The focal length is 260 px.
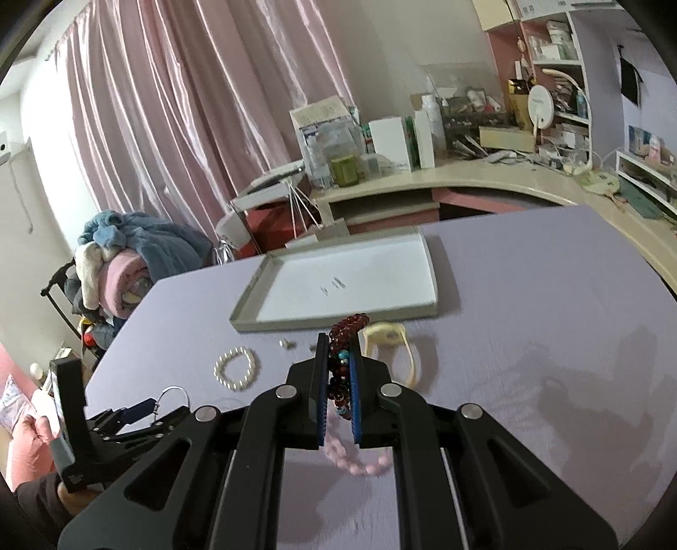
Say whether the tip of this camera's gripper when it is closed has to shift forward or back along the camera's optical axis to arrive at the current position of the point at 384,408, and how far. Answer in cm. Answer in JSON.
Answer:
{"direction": "back", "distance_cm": 6.0}

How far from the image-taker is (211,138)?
94.8cm

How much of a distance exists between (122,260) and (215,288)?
0.715 meters

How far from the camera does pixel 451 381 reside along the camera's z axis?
9.02 inches

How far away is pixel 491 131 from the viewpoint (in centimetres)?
71.2

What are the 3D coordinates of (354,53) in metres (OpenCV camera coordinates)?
(0.067, -0.906, 0.780)

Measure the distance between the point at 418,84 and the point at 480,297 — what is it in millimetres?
1010

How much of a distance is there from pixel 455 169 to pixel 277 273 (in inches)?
25.25

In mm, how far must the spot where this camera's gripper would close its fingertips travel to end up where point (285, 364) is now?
204

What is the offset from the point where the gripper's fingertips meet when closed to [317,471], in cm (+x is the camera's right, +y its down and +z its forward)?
(-2.1, 14.5, 6.2)

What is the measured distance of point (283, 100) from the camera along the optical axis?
0.914m

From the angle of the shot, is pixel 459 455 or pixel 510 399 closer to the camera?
pixel 459 455

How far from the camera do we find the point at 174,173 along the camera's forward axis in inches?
40.36

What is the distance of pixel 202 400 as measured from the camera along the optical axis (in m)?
0.288

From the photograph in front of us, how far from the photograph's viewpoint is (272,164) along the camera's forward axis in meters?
1.033

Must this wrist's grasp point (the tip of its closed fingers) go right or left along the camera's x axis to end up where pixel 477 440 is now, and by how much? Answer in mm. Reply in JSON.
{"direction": "right", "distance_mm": 33}

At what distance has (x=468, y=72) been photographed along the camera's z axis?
2.463 ft

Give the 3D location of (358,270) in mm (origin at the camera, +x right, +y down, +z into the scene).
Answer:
(32, -7, 416)

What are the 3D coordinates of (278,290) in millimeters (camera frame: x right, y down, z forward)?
(-101, 27, 437)

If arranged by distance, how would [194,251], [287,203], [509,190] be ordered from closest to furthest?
[509,190] < [287,203] < [194,251]

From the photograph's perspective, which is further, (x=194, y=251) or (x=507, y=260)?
(x=194, y=251)

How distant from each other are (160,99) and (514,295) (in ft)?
4.758

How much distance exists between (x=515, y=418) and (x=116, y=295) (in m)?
1.211

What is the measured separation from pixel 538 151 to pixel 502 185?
0.356 metres

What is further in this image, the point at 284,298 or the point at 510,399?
the point at 284,298

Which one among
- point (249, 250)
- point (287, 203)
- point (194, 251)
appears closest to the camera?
point (249, 250)

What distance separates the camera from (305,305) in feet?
1.269
